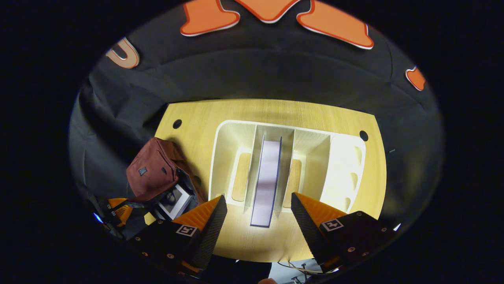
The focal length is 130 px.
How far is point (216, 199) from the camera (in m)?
0.130
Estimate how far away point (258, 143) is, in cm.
31.7
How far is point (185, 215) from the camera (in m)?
0.089
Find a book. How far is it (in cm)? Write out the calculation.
Position in the image: (267, 182)
Edge pixels: (257, 180), (277, 183)
Size in pixels = sqrt((277 - 257)^2 + (183 - 180)^2) = 20 px
Real size ≈ 2.9 cm
Distance = focal length * real size / size in pixels = 130 * 2.9 / 20 = 18.9 cm
